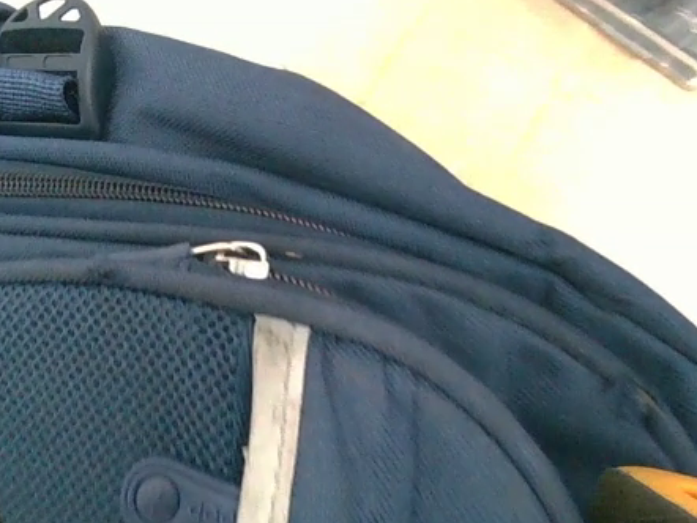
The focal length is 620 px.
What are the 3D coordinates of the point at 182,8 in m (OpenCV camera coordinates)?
(-0.053, -0.081, 0.196)

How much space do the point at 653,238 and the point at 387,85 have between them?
0.263 feet

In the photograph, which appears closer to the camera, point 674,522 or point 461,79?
point 674,522

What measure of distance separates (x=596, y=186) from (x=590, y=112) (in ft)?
0.07

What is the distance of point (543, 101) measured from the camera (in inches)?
6.74

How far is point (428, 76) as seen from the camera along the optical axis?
178 millimetres

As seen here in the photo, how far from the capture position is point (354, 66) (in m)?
0.18

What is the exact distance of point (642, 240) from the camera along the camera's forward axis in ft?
0.52

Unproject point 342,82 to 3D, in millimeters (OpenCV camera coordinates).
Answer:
(-2, -52, 182)

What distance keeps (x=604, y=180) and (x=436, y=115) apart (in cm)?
4.7

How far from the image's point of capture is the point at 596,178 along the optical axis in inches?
6.48

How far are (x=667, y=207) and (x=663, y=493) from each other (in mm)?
97

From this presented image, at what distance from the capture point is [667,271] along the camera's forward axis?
157mm

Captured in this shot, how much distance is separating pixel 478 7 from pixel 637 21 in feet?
0.14

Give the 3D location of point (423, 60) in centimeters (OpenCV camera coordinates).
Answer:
(2.1, -5.7, 17.9)

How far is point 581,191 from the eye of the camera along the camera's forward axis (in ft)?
0.54

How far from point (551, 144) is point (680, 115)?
1.24 inches

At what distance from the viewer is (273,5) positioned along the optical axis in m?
0.19

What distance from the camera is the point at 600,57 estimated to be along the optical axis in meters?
0.17
